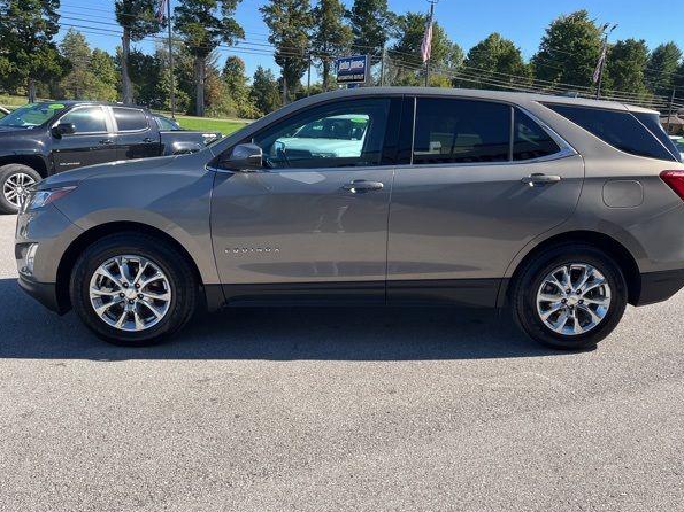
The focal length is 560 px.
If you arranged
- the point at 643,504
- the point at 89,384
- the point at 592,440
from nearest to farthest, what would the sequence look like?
the point at 643,504
the point at 592,440
the point at 89,384

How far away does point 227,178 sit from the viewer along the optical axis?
12.3 ft

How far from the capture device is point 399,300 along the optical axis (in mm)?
3940

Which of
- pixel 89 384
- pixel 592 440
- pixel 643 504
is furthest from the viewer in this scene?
pixel 89 384

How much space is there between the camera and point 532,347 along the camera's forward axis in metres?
4.13

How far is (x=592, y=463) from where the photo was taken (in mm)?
2697

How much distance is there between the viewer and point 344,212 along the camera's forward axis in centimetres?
374

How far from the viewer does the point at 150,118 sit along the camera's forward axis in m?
10.3

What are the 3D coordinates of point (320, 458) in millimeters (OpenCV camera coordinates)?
(-105, 982, 2701)

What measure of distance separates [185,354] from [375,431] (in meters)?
1.59

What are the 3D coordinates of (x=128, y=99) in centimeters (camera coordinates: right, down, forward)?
(-2202, -1617, 5722)

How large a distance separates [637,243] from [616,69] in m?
74.1

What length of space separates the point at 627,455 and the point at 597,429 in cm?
24

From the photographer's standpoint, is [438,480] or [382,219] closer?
[438,480]

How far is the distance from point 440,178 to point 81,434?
2630 millimetres

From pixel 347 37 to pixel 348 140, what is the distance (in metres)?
71.2

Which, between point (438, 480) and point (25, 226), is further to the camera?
point (25, 226)

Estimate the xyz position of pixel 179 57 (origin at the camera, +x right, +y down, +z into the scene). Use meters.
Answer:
(-18.72, -22.92, 64.09)

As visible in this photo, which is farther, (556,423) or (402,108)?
(402,108)

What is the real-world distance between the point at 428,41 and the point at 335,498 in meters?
32.1

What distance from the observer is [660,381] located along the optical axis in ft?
11.8

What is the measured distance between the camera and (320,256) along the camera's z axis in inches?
150

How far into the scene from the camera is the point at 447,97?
154 inches
